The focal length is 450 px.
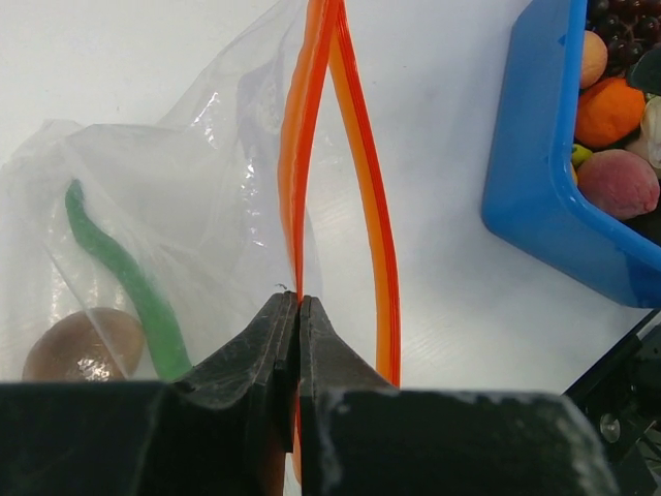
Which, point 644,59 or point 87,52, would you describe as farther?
point 87,52

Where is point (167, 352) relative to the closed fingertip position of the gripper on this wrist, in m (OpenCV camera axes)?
(-0.107, 0.057, 0.168)

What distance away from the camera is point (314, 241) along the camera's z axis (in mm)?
394

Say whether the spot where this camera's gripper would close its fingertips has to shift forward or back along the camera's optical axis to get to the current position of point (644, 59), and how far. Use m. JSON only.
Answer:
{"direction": "forward", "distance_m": 0.032}

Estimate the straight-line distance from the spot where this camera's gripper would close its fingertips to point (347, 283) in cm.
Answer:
25.1

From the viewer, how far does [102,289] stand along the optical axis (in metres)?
0.311

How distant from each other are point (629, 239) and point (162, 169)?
390mm

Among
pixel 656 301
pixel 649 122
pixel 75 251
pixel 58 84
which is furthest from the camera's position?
pixel 656 301

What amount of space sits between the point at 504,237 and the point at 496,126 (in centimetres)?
14.1

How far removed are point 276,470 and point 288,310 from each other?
44mm

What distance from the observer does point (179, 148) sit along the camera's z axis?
1.190 feet

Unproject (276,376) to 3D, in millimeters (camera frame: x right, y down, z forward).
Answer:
(-11, 26, 90)

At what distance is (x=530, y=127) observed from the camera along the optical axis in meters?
0.444

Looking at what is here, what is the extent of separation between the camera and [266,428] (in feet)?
0.244

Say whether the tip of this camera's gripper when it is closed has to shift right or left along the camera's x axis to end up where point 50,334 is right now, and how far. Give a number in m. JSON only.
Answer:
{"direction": "left", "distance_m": 0.176}

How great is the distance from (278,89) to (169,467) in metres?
0.408

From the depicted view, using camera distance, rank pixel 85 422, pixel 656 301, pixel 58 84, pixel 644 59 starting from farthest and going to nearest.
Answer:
pixel 656 301 → pixel 58 84 → pixel 644 59 → pixel 85 422

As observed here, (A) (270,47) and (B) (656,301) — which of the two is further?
(B) (656,301)

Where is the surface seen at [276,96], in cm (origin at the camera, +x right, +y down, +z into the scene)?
(-5.0, -13.7, 40.7)

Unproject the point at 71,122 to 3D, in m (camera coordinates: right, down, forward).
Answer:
(-0.197, -0.095, 0.332)

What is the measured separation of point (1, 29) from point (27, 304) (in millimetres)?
211

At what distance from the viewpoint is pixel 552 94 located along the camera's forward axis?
1.393ft

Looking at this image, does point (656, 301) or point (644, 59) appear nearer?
point (644, 59)

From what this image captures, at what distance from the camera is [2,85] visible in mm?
318

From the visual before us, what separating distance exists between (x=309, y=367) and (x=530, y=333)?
45.1 cm

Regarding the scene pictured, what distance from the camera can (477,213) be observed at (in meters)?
0.489

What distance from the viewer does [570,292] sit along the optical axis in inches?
20.43
